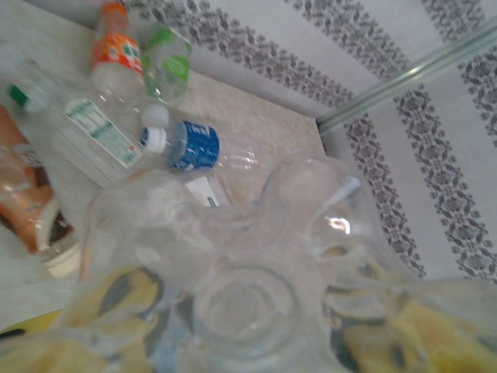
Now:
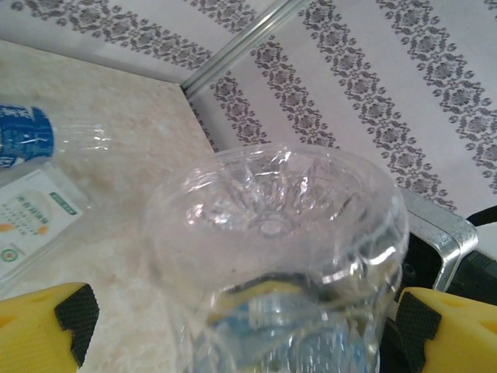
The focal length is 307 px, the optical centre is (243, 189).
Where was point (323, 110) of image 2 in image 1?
[466, 169]
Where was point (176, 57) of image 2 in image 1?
[319, 94]
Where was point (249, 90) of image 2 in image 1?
[384, 135]
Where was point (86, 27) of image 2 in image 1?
[254, 65]
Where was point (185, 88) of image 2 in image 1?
[319, 123]
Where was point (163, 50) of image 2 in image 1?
[310, 87]
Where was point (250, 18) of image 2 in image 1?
[401, 66]
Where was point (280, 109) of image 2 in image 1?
[414, 159]
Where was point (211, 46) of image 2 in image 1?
[355, 88]
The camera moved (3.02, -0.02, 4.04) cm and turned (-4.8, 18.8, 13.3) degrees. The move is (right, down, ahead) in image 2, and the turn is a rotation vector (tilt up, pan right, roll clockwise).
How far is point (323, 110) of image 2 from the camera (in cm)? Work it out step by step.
In image 1: (466, 169)
Lens distortion: small
Without the rotation = (466, 169) rotated by (4.8, -18.8, -13.3) degrees = (329, 115)
Parallax in x = 329 - 323 = 6 px, too small to triangulate
Estimated depth ≈ 67.3 cm
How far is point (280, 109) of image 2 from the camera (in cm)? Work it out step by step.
In image 1: (414, 159)
Lens distortion: small
Without the rotation = (414, 159) rotated by (4.8, -18.8, -13.3) degrees = (288, 113)
Parallax in x = 288 - 280 = 8 px, too small to triangulate
Estimated depth ≈ 71.3 cm
